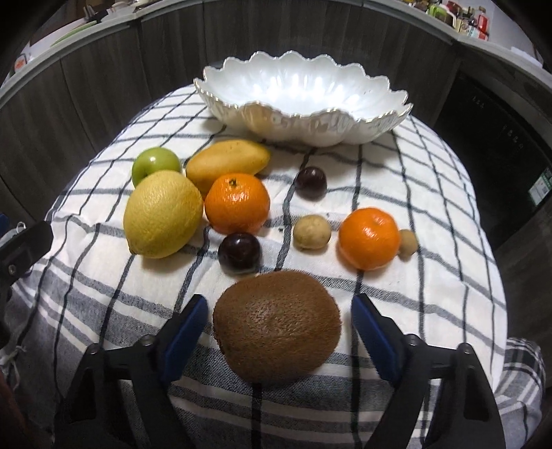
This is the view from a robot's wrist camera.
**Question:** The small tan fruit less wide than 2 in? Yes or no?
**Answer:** Yes

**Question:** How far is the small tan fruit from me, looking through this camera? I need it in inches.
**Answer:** 5.6 in

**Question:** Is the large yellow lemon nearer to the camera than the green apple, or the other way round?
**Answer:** The large yellow lemon

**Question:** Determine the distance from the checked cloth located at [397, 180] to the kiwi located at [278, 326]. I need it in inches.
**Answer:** 8.3 in

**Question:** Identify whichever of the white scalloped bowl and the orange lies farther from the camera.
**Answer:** The white scalloped bowl

